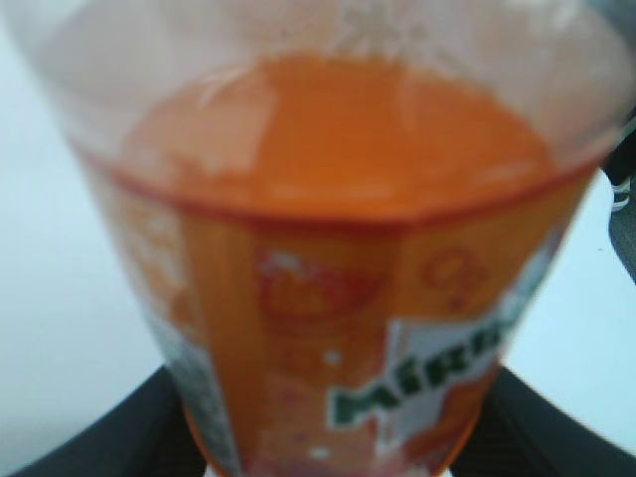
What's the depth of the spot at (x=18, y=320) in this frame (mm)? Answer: Approximately 202 mm
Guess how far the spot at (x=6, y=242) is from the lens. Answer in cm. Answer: Approximately 22.8 cm
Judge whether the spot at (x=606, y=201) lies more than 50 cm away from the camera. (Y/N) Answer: N
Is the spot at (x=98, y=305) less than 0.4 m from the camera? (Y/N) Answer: Y
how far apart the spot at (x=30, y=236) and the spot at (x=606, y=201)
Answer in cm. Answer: Approximately 28.1 cm
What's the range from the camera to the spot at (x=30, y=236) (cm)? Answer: Approximately 23.0 cm
